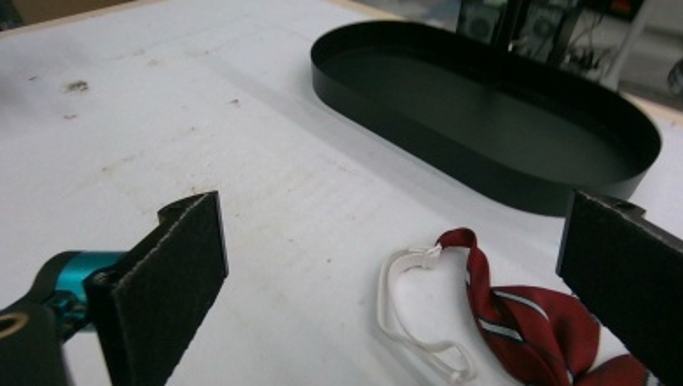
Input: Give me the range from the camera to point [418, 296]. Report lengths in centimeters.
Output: Around 20.2 centimeters.
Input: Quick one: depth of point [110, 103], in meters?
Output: Around 0.341 meters.
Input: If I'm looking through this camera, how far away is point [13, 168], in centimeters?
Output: Around 27.7 centimeters.
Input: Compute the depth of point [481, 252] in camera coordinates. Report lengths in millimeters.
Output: Around 208 millimeters.
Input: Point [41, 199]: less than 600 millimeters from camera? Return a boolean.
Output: True
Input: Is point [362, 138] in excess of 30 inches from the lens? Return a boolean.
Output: False
